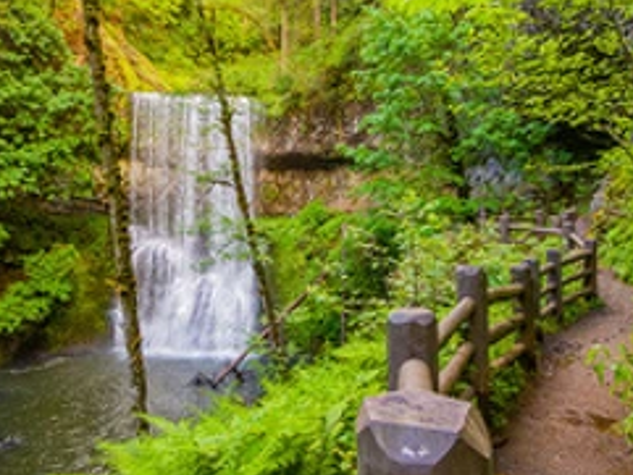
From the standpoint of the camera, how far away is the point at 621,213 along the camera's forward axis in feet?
38.3

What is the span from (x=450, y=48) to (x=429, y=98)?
1.29m

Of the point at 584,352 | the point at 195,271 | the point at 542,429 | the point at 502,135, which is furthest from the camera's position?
the point at 195,271

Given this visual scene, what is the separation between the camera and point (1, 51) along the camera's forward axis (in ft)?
42.4

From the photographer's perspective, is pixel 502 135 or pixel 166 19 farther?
pixel 502 135

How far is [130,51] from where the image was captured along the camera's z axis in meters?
20.8

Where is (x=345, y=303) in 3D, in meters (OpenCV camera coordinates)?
(0.49, 1.20, 10.05)

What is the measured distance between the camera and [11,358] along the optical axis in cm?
1265

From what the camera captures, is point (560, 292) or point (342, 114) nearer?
point (560, 292)

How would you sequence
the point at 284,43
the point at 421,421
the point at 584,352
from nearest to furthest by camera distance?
the point at 421,421, the point at 584,352, the point at 284,43

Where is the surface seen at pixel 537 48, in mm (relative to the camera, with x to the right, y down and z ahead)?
(2813, -2450, 7097)

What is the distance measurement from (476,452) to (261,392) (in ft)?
34.5

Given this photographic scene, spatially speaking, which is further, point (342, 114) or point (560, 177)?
point (342, 114)

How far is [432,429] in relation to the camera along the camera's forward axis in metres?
1.21

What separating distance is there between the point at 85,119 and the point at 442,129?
916cm

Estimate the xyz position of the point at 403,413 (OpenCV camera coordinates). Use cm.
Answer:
(19, 40, 125)

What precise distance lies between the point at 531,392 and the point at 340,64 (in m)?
14.2

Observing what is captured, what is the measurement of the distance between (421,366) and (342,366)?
2347 mm

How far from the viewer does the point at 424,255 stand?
23.4ft

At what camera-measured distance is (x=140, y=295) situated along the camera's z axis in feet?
50.9

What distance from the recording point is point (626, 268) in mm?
9612

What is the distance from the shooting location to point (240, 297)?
15684 millimetres

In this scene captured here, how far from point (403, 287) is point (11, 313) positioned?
1000 cm
